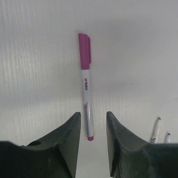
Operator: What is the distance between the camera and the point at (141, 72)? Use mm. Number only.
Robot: 198
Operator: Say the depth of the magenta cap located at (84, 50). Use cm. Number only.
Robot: 17
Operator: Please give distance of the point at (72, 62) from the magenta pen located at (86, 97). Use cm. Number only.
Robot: 5
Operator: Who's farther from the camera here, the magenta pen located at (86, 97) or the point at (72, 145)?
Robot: magenta pen located at (86, 97)
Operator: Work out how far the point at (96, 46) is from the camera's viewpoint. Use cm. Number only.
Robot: 18
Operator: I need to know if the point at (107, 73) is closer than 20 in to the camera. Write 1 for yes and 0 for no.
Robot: 1
